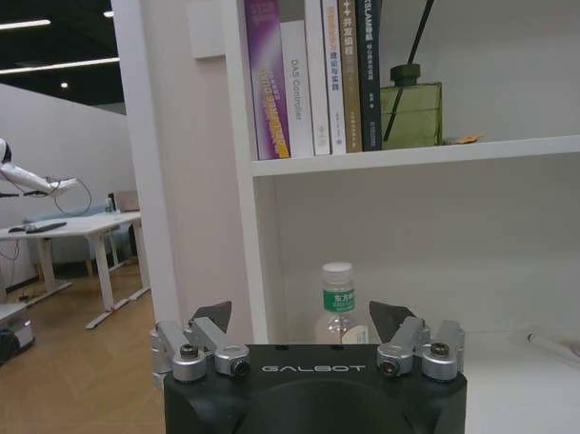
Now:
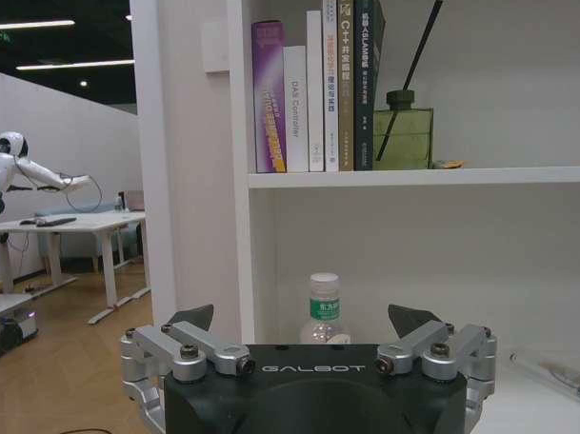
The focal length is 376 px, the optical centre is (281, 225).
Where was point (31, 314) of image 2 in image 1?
[27, 323]
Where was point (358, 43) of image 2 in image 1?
[361, 14]
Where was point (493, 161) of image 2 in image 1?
[501, 136]
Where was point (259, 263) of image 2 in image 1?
[266, 255]
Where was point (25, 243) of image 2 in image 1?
[15, 251]
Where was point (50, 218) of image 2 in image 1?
[40, 224]
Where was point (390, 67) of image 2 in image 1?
[389, 42]
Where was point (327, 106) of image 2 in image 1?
[330, 84]
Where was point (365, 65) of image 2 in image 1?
[369, 37]
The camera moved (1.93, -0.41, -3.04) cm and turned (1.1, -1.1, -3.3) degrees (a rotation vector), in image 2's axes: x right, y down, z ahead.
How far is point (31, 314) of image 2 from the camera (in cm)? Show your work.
Same point in image 1: (27, 323)
Lens distortion: small
Without the rotation = (27, 323) rotated by (-1.1, 1.1, 3.3) degrees = (31, 315)
Disparity in y = 315 - 314 = 1 px, too small to triangulate
Estimated depth ~ 256.6 cm
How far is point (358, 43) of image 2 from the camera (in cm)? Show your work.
Same point in image 1: (361, 14)
Lens distortion: small
Without the rotation = (361, 14) rotated by (-1.1, 1.1, 3.3) degrees = (379, 28)
Disparity in x = 379 - 358 = 21 px
Pixels from centre = 379 - 281 = 98 px
Depth = (focal length * move right - pixels from centre * move ahead) / disparity = (376 * 1.93 - 98 * (-3.04)) / 21 = (725.68 - (-297.92)) / 21 = 1023.6 / 21 = 48.7 cm
